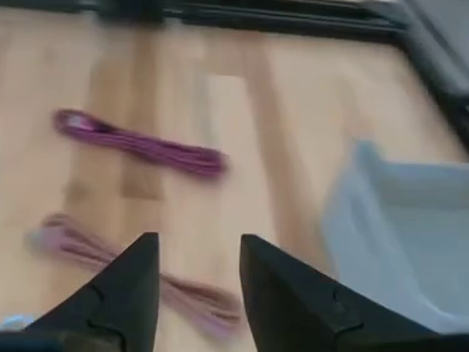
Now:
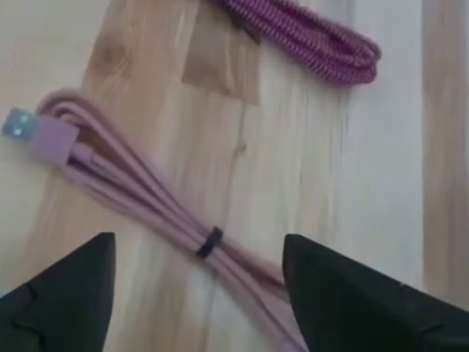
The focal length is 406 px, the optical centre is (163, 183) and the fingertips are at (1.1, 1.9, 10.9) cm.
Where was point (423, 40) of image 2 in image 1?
[259, 142]
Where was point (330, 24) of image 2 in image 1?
[195, 148]
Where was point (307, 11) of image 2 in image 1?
[181, 145]
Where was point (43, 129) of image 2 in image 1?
[45, 234]
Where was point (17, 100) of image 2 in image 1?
[28, 223]
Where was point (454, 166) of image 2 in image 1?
[291, 207]
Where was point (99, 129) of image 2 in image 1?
[75, 228]
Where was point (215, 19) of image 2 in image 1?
[132, 160]
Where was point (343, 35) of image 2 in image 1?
[204, 152]
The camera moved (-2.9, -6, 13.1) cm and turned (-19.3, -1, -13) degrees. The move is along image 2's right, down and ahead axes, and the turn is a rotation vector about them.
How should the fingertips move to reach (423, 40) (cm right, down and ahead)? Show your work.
Match in image 1: (259, 142)
Lens distortion: small
With the camera's turn undone = (259, 142) rotated by (19.3, 1, 13) degrees = (299, 21)
Parallax in x = 299 - 423 = -124 px
Pixels from centre = 299 - 163 = 136 px
Depth = (focal length * move right - pixels from centre * move ahead) / parallax = (406 * (-2.9) - 136 * 13.1) / (-124) = (-1177.4 - 1781.6) / (-124) = -2959 / (-124) = 23.9 cm
Right of the camera: about 15.5 cm
Down from the camera: about -8.5 cm
Offset = (right, down, depth) - fingertips = (15.5, -8.5, 23.9) - (1.1, 1.9, 10.9) = (14.4, -10.4, 13.0) cm
Between the fingers? no
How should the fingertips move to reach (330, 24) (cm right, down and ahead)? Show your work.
Match in image 1: (195, 148)
Lens distortion: small
With the camera's turn undone = (195, 148) rotated by (19.3, 1, 13) degrees = (230, 12)
Parallax in x = 230 - 330 = -100 px
Pixels from centre = 230 - 163 = 67 px
Depth = (focal length * move right - pixels from centre * move ahead) / parallax = (406 * (-2.9) - 67 * 13.1) / (-100) = (-1177.4 - 877.7) / (-100) = -2055.1 / (-100) = 20.6 cm
Right of the camera = (x - centre x) * depth / focal length = (330 - 163) * 20.6 / 406 = 8.5 cm
Down from the camera = (y - centre y) * depth / focal length = (24 - 183) * 20.6 / 406 = -8.1 cm
Offset = (right, down, depth) - fingertips = (8.5, -8.1, 20.6) - (1.1, 1.9, 10.9) = (7.4, -10.0, 9.7) cm
Between the fingers? no
